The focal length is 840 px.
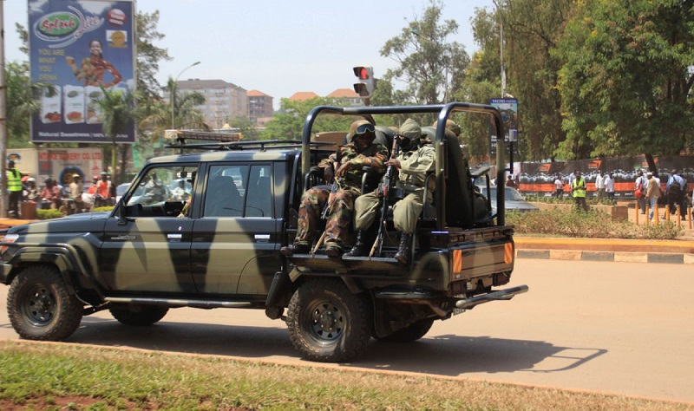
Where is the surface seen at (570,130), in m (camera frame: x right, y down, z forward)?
(11.50, -3.86, 43.47)

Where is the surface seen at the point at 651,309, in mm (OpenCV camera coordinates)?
(3828, 1305, 10633)

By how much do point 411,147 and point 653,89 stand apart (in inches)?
1199

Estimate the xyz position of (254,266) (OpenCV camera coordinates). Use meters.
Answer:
(-0.87, 0.58, 7.96)

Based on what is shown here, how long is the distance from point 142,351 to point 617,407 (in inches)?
164

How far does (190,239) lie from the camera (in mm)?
8242

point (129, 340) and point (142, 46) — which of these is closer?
point (129, 340)

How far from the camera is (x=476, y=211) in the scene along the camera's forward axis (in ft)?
26.9

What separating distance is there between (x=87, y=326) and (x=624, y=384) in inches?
246

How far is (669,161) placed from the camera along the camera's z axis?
35.3m

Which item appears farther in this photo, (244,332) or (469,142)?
(469,142)

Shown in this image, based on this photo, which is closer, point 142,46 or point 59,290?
point 59,290

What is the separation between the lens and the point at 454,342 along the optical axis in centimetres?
883

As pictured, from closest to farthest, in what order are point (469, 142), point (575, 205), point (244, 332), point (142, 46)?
1. point (244, 332)
2. point (575, 205)
3. point (469, 142)
4. point (142, 46)

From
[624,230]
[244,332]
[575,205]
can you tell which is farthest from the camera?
[575,205]

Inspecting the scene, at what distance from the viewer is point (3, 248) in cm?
915

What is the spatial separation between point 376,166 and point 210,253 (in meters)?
1.87

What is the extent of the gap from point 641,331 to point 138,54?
7148cm

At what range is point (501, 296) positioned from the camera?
768cm

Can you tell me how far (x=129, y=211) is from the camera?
871 cm

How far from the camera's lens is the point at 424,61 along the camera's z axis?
79000 millimetres

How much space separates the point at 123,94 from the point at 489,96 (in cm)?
2263

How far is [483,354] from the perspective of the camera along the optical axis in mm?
8188
